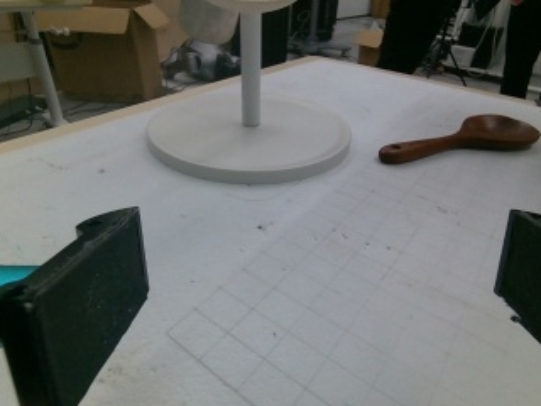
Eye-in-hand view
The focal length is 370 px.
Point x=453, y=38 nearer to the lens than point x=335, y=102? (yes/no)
No
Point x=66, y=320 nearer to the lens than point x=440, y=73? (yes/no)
Yes
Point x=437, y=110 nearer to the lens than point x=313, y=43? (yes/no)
Yes
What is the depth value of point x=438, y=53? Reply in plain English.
Somewhere near 3.23 metres.
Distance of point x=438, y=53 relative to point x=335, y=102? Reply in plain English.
Just about 3.31 metres.
